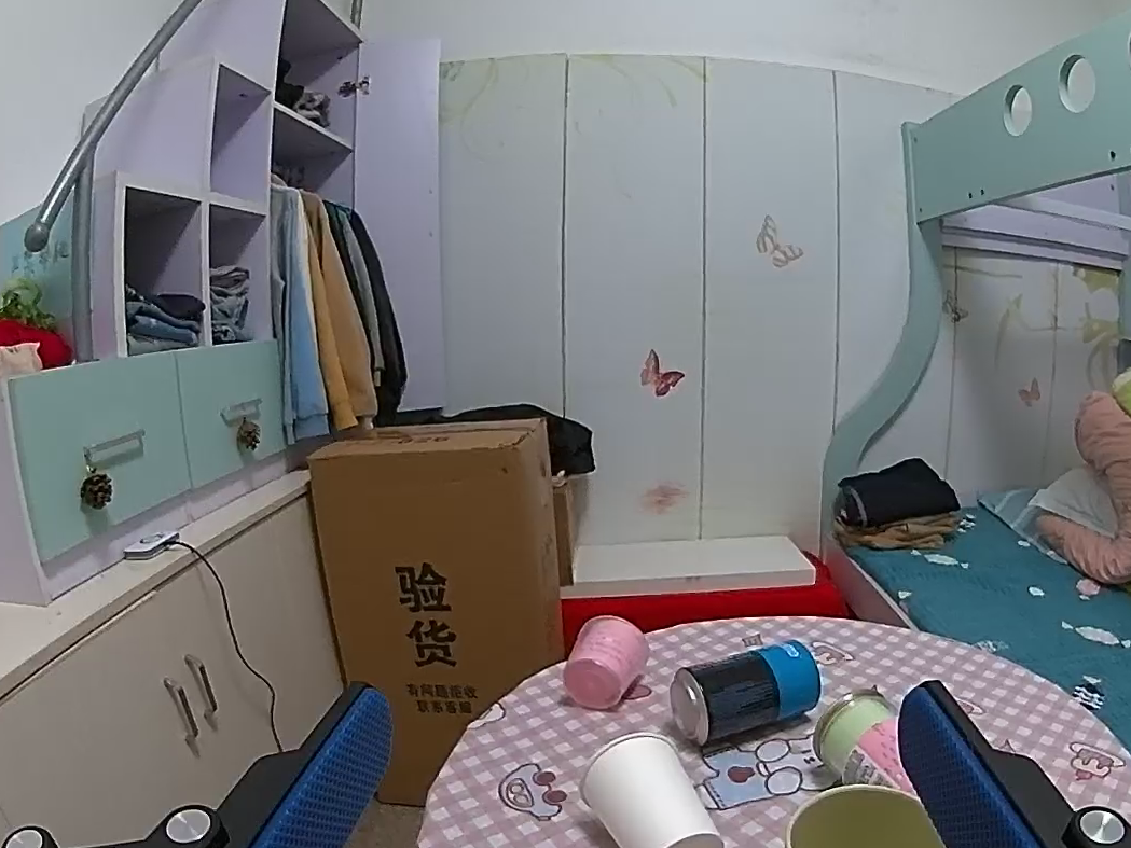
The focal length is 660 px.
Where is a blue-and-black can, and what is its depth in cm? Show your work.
Pixel: (747, 693)
Edges: (673, 715), (820, 673)
Apparent size = sqrt((820 - 673)^2 + (715 - 673)^2) = 153 px
Actual size: about 12.6 cm
Depth = focal length * actual size / apparent size = 660 * 12.6 / 153 = 54.4 cm
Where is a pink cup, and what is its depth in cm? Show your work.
Pixel: (607, 661)
Edges: (586, 708), (625, 619)
Apparent size = sqrt((625 - 586)^2 + (708 - 619)^2) = 97 px
Actual size: about 8.9 cm
Depth = focal length * actual size / apparent size = 660 * 8.9 / 97 = 60.6 cm
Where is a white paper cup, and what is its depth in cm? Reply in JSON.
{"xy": [652, 811], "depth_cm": 36.7}
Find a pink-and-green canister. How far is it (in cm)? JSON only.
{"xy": [860, 741], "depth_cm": 41.5}
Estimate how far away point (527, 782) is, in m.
0.472
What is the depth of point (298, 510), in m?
1.153
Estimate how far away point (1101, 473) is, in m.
1.482
